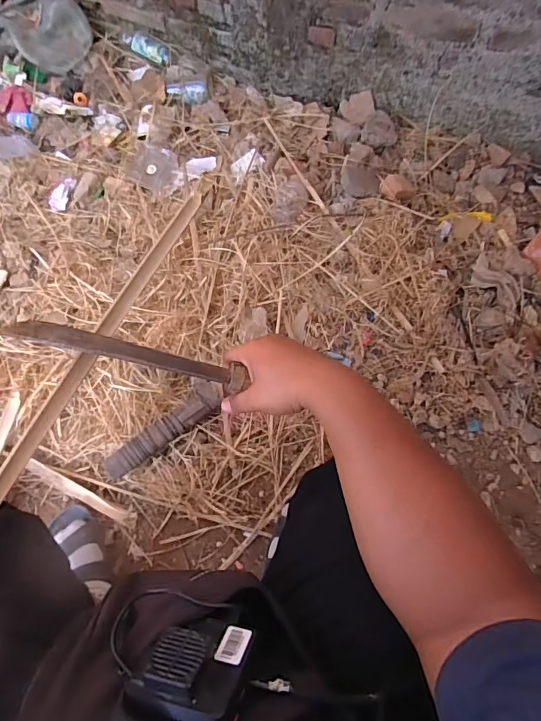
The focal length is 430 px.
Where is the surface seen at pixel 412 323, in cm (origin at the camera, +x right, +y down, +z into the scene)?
(29.5, -7.8, 90.0)

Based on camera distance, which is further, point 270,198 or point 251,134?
point 251,134

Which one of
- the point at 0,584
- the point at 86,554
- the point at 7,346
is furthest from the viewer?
the point at 7,346

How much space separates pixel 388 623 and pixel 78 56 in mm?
1512

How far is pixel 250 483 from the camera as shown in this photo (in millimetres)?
813

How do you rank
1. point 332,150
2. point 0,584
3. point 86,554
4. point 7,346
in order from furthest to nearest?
point 332,150 → point 7,346 → point 86,554 → point 0,584

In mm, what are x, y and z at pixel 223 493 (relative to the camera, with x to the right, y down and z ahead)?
(-86, 245, 798)

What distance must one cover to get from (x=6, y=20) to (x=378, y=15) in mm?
992

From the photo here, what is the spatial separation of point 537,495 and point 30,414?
0.960 metres

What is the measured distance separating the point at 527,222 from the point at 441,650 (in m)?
1.022

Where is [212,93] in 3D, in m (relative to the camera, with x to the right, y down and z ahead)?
(-0.160, -0.736, 1.192)

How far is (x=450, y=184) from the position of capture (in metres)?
1.091

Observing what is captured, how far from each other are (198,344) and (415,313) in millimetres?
453

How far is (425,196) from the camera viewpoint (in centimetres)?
108.0

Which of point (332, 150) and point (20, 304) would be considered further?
point (332, 150)

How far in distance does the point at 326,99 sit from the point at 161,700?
132.3 centimetres

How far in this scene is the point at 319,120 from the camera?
114.4 centimetres

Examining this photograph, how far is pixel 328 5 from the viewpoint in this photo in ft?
3.360

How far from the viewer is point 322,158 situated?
3.615ft

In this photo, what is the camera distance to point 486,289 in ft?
2.983

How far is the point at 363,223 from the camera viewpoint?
977 mm

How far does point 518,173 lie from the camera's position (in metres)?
1.123
